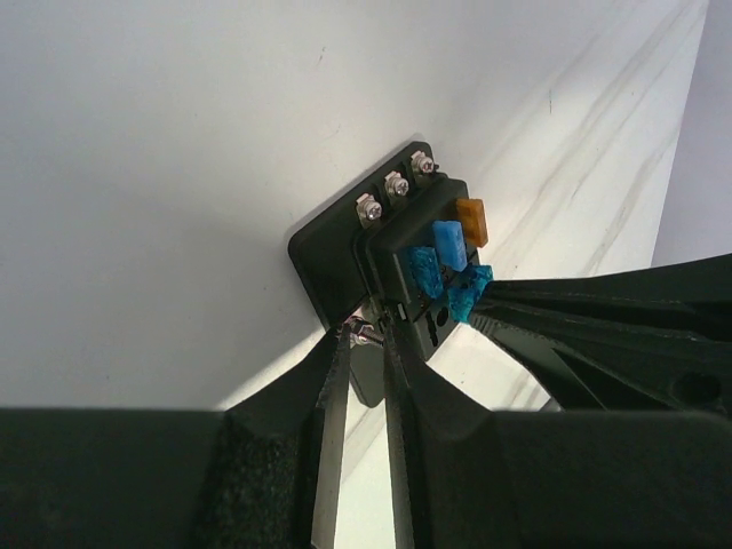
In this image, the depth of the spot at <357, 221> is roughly 6 in.
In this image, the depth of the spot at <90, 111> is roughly 4 in.
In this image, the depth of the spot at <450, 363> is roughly 9 in.
